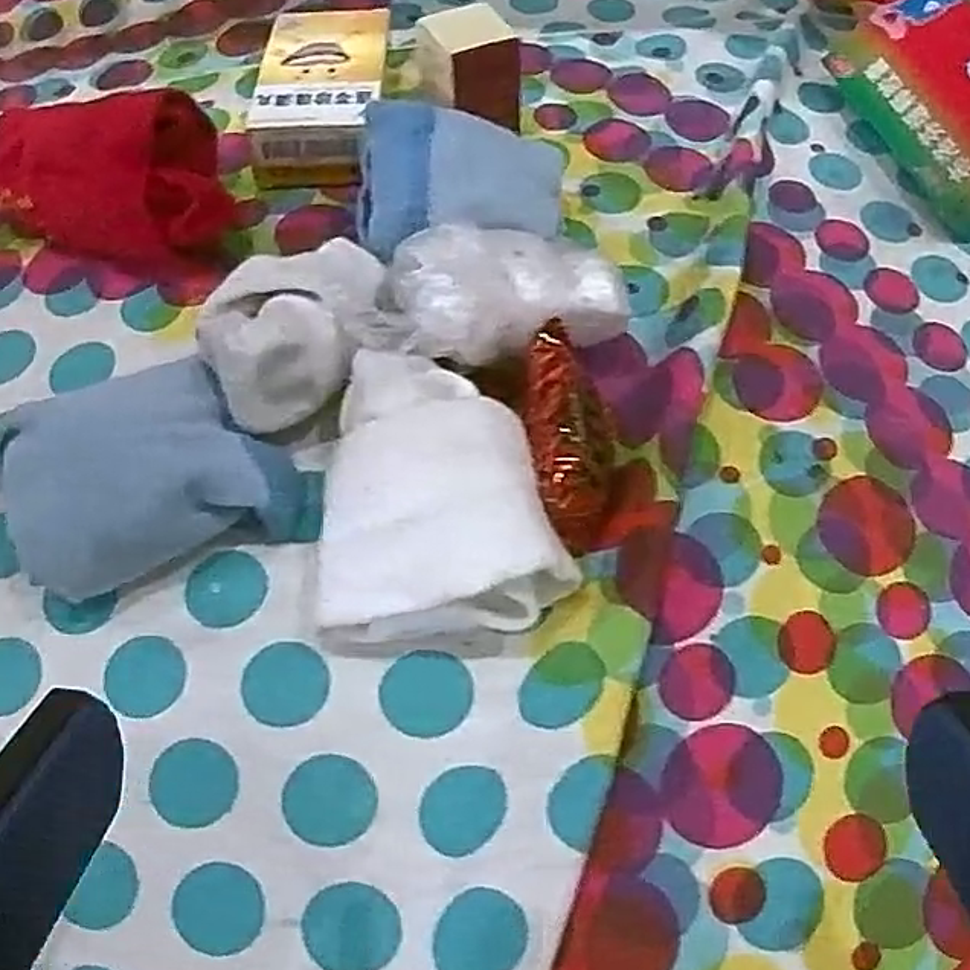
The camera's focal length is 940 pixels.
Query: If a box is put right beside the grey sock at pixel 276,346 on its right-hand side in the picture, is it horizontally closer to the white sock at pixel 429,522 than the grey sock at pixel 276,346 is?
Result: yes
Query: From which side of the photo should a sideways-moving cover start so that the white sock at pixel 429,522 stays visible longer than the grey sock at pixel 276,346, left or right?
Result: left
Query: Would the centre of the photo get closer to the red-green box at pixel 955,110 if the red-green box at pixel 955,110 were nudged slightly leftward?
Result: yes
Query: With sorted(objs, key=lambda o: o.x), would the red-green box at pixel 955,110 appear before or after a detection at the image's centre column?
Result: after
